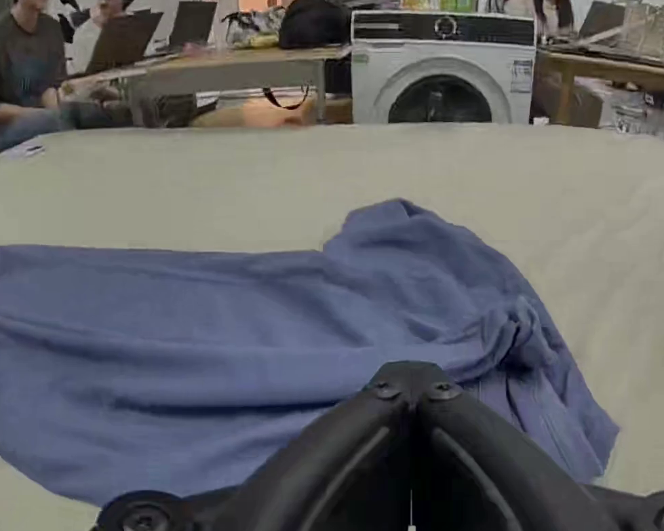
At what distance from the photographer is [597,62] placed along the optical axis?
842 millimetres

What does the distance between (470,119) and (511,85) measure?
0.181 meters

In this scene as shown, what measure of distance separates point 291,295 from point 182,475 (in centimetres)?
17.3

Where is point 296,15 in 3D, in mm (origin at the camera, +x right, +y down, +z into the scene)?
(-136, -733, 991)

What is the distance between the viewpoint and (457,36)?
95.6 centimetres

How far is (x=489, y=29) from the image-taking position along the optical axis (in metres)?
0.922

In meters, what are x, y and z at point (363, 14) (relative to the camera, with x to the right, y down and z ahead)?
(0.070, -0.754, 0.998)

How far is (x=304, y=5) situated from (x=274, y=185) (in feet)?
2.497

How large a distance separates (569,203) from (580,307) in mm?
225

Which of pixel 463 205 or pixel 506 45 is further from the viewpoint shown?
pixel 506 45

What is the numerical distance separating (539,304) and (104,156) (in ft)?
3.000

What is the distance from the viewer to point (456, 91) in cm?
108.8

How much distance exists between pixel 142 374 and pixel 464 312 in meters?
0.257

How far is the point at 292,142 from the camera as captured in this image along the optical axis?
2.551 ft

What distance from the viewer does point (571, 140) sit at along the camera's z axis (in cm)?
70.4

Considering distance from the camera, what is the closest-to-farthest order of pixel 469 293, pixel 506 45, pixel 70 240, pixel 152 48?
pixel 469 293, pixel 70 240, pixel 506 45, pixel 152 48

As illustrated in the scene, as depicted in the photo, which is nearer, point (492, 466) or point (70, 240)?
point (492, 466)

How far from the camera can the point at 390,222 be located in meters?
0.378

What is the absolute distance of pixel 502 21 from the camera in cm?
90.3

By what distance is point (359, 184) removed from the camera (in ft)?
1.838

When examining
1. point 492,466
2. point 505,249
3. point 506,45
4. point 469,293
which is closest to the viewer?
point 492,466

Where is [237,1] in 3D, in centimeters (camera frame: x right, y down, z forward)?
(-171.5, -408.0, 511.2)

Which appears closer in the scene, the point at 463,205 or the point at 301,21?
the point at 463,205
